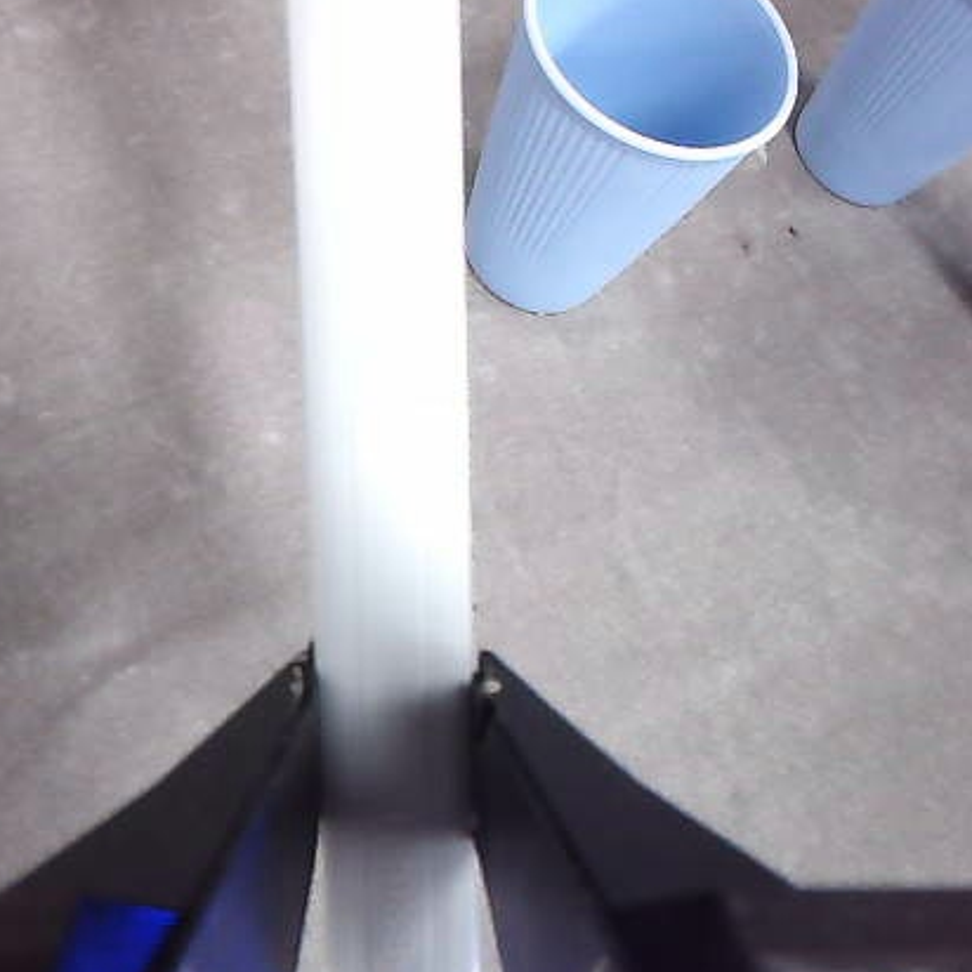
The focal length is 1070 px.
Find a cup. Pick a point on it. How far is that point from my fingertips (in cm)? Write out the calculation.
Where the fingertips would meet: pixel (394, 690), depth ≈ 13.3 cm
Cup: pixel (652, 60), depth ≈ 34.6 cm
Forward = object depth − fingertip depth = 34.6 − 13.3 = 21.3 cm
Right of the fingertips ≈ 8.3 cm
Down from the fingertips ≈ -16.0 cm
Total distance = √(forward² + right² + down²) = √(21.3² + 8.3² + (-16.0)²) = 27.9 cm
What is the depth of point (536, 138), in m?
0.310
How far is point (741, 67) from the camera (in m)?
0.321
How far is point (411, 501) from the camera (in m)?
0.114
